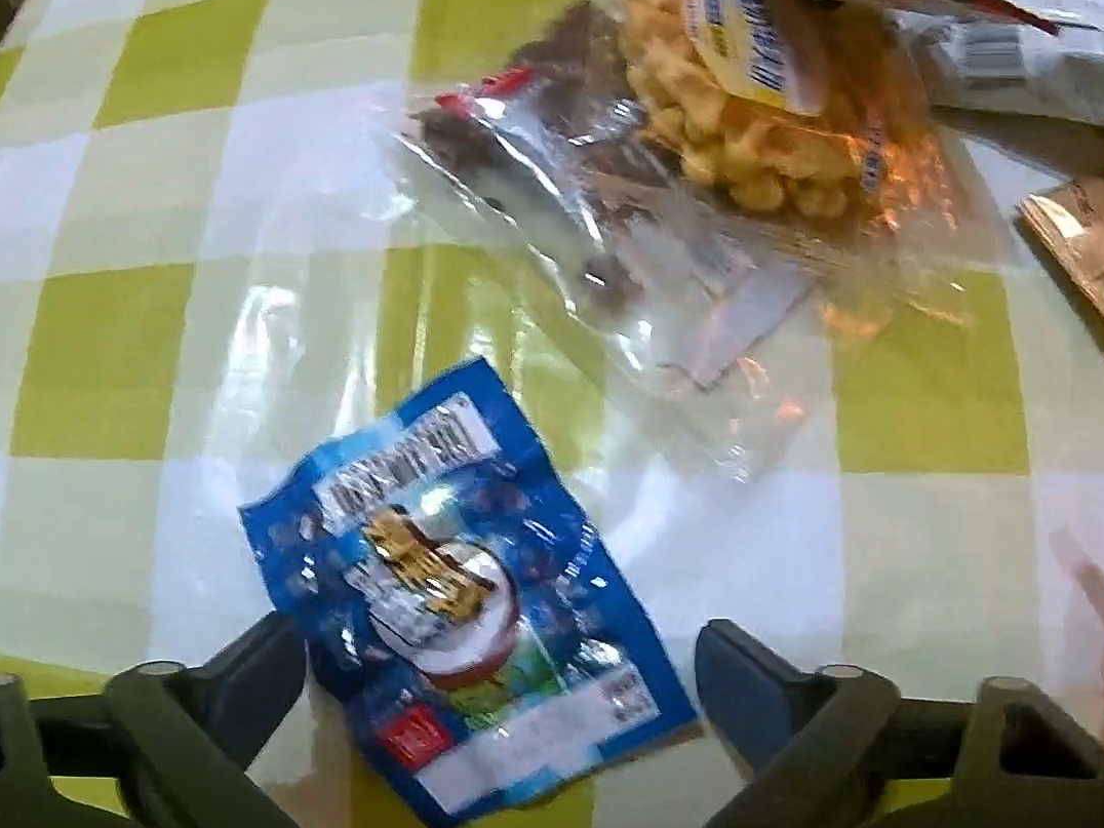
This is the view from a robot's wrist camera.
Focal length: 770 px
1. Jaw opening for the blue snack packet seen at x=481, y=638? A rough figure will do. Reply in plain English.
7 cm
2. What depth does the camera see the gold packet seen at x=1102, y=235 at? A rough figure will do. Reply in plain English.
I'd estimate 16 cm.
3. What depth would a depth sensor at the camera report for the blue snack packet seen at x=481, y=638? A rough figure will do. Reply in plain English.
Maybe 15 cm.
